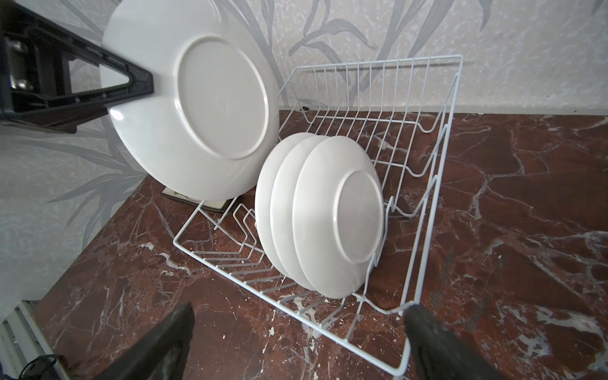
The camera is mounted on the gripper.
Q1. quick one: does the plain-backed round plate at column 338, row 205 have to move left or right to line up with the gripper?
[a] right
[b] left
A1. [b] left

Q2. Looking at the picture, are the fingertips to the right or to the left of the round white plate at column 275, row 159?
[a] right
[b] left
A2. [a] right

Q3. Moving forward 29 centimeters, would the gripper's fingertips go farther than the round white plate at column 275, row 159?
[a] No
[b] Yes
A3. [b] Yes

